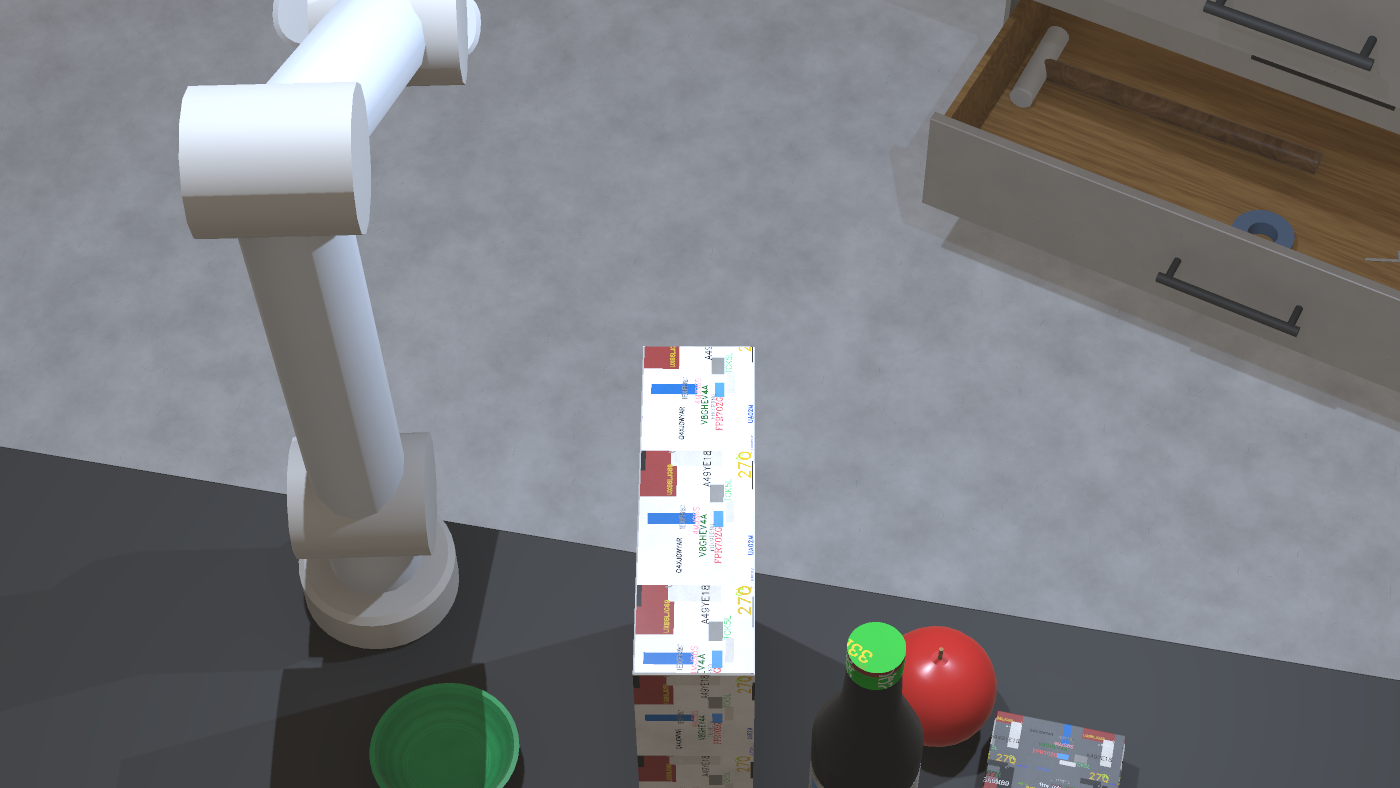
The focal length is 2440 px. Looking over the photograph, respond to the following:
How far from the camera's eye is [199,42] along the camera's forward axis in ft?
9.862

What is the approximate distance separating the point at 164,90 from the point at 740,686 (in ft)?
6.434

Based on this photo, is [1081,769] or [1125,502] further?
[1125,502]

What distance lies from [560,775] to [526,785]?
0.83 inches

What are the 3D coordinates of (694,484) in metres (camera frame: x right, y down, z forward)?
(-0.003, 0.046, 1.243)

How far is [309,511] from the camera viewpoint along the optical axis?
1417 millimetres

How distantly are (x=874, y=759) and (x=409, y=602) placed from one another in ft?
1.120

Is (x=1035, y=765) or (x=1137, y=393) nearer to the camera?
(x=1035, y=765)

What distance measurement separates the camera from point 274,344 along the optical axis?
50.04 inches

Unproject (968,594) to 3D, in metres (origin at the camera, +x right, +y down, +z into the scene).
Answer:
(0.277, 0.207, 2.524)

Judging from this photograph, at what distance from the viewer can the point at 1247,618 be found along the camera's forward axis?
250.5cm

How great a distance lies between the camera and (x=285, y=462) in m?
2.630

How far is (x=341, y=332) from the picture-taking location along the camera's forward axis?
125.5 cm

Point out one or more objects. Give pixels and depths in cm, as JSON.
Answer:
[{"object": "box", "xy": [696, 569], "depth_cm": 121.3}, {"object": "bottle", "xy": [868, 719], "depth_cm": 126.6}]

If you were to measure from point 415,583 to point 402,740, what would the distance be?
9.7cm

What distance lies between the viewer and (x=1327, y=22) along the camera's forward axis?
211.3cm

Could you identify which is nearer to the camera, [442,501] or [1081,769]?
[1081,769]

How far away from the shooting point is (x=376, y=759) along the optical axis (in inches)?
56.62
